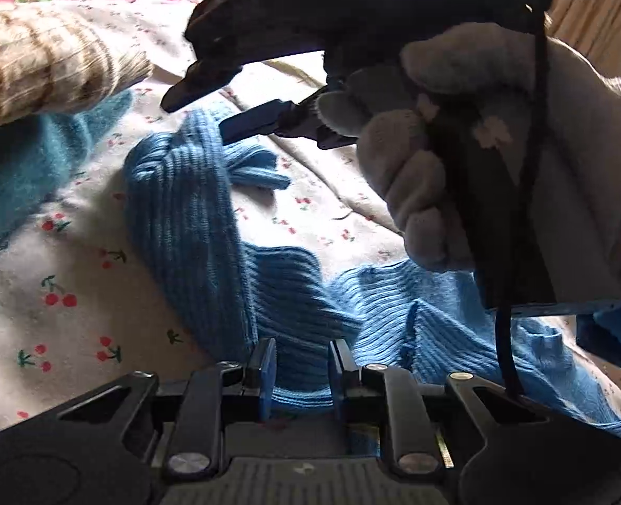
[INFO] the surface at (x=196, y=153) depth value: 18.3 cm
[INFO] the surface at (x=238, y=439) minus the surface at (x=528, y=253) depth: 5.8 cm
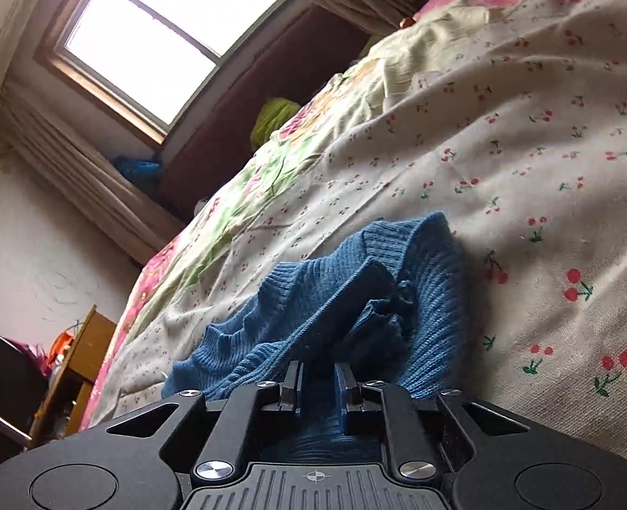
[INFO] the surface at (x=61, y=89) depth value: 182.7 cm
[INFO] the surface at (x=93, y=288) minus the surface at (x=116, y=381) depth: 145.8 cm
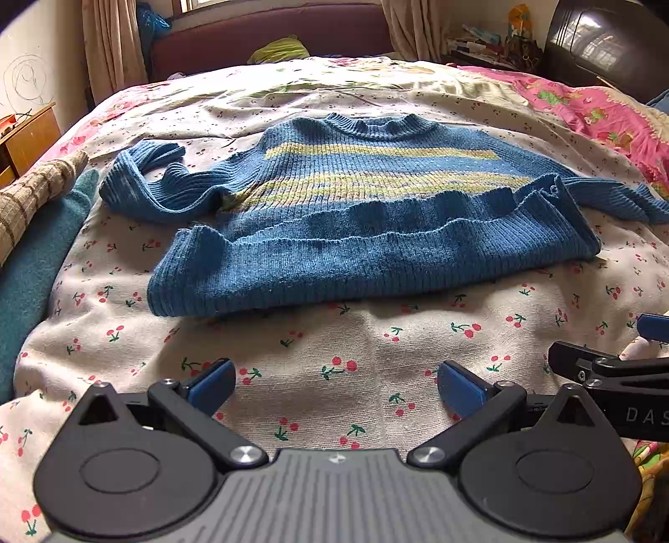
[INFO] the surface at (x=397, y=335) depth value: 16.7 cm
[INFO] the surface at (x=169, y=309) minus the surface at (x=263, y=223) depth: -8.6 cm
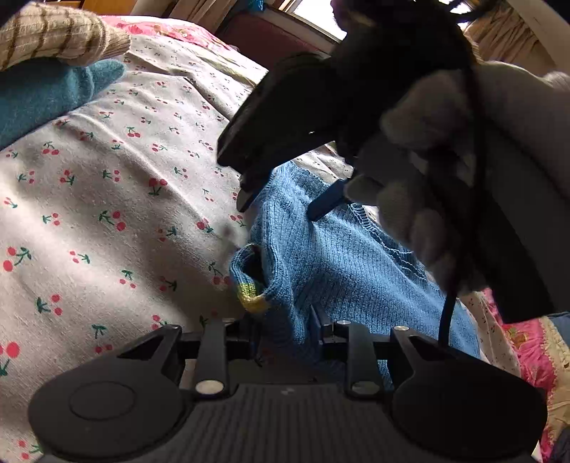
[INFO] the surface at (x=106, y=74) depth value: 17.3 cm
